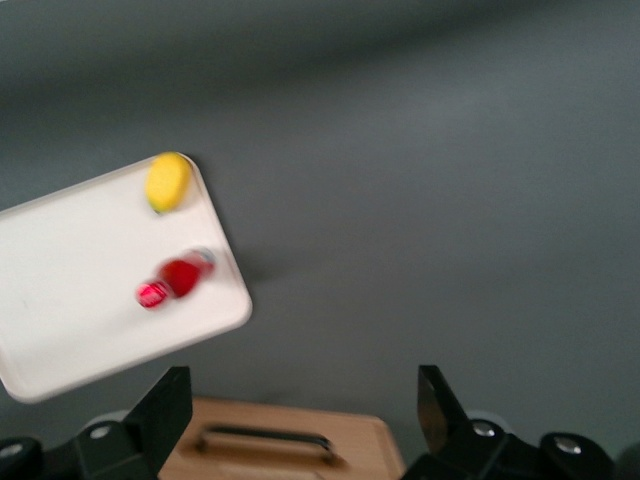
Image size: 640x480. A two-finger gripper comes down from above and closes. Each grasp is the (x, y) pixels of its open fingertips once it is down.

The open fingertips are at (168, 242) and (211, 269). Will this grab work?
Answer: No

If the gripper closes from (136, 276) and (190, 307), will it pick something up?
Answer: Yes

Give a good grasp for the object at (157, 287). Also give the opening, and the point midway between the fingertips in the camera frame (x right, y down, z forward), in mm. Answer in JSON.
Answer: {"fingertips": [[144, 275], [185, 302]], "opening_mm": 53, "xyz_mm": [-177, 54, 427]}

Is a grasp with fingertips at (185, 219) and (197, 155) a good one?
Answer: No

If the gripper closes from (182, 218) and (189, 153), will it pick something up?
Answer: No

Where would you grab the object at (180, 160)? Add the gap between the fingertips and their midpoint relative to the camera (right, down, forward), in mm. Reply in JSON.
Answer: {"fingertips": [[151, 159], [190, 202]], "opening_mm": 78, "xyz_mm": [-213, -83, 532]}

